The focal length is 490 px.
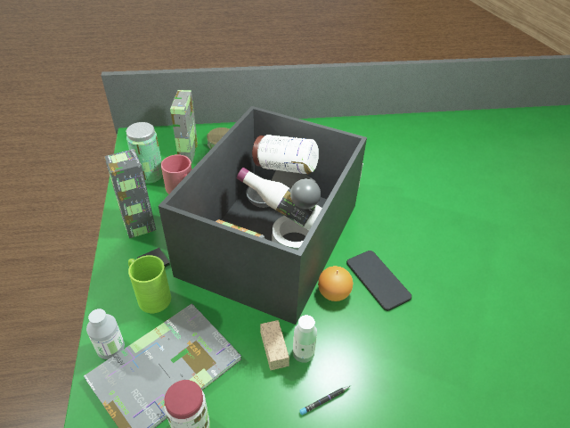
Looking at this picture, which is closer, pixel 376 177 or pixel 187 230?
pixel 187 230

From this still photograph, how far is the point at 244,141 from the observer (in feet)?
3.983

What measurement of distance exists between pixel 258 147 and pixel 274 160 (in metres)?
0.052

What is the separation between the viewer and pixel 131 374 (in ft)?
3.023

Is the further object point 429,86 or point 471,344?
point 429,86

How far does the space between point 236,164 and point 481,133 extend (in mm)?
826

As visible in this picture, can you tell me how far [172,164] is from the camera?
1.304m

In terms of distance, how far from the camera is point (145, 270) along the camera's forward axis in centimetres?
103.3

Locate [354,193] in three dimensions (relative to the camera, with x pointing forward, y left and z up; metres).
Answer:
(1.218, -0.175, 0.050)

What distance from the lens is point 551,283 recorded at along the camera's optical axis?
111.5 cm

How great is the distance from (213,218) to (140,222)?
6.75 inches

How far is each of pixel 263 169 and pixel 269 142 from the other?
19.4 cm

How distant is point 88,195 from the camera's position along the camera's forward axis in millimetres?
2522

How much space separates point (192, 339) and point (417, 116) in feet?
3.443

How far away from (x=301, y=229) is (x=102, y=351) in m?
0.517

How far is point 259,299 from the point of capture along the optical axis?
101.4 cm

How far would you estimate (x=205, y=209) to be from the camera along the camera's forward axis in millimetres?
1125

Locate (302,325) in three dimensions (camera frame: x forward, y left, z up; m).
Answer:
(0.894, -0.032, -0.205)

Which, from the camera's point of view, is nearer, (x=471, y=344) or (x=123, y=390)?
(x=123, y=390)

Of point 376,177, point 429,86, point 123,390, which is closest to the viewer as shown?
point 123,390

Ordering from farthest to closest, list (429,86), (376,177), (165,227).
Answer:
(429,86), (376,177), (165,227)

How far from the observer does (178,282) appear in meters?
1.093

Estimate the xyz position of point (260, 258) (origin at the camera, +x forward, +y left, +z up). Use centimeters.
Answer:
(92.1, 4.6, -8.3)
